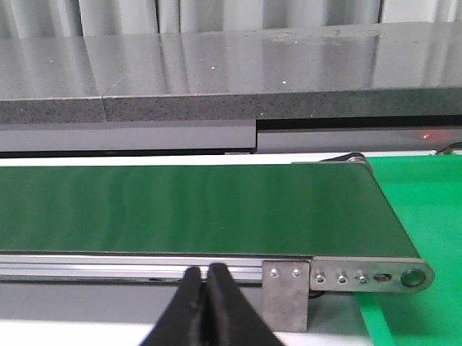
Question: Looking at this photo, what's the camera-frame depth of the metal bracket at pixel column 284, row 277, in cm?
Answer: 28.7 cm

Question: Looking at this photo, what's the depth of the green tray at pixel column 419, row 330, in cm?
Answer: 30.2 cm

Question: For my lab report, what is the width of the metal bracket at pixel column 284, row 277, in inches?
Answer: 1.3 in

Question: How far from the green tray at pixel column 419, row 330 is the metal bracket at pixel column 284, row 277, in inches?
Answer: 4.4 in

